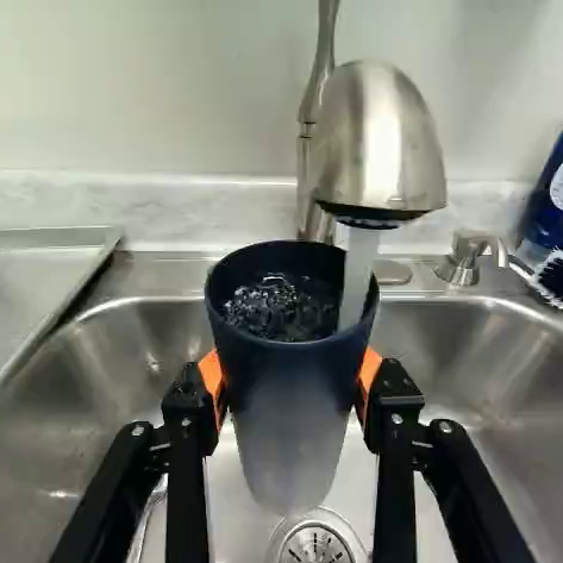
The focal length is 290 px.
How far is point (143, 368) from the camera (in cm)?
35.0
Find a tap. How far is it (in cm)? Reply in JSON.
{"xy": [379, 143], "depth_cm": 9.7}
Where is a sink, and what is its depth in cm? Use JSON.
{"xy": [492, 339], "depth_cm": 35.3}
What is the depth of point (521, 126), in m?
0.372
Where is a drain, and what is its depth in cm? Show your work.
Position in the image: (316, 551)
Edge pixels: (271, 539), (357, 539)
Size in the image = 357 − 271 = 86 px
Physical size ≈ 9.8 cm
Distance = focal length × physical size / size in the image = 290 × 9.8 / 86 = 33.0 cm
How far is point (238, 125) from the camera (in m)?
0.360
